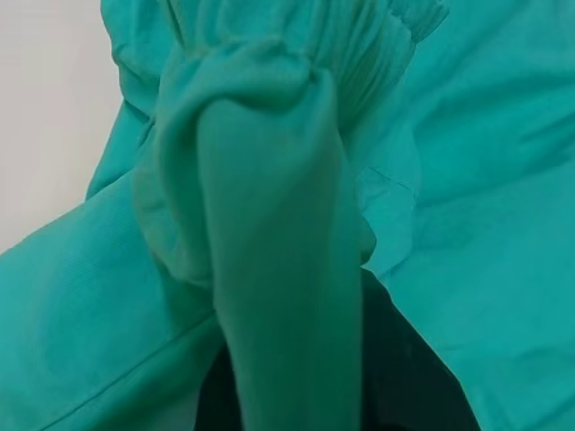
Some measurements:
Work out how far the surface at (74, 344) is from the surface at (535, 301). Tell me briefly.
=> They're about 4.8 inches apart.
Work out how far the surface at (182, 335) is from the surface at (254, 1). Tell me briefly.
=> They're about 2.0 inches apart.
Work out how far the surface at (342, 65) is from the surface at (36, 429). Tell me briefly.
=> They're about 3.2 inches apart.
Depth-wise, the surface at (36, 429) or the surface at (494, 109): which comes first? Tell me briefly.
=> The surface at (36, 429) is nearer the lens.
What's the distance from my viewpoint to the surface at (254, 1)? Tell me briefly.
=> Around 2.5 inches.
depth from camera for the surface at (182, 335)
Tell me briefly.
=> 3.2 inches or so.
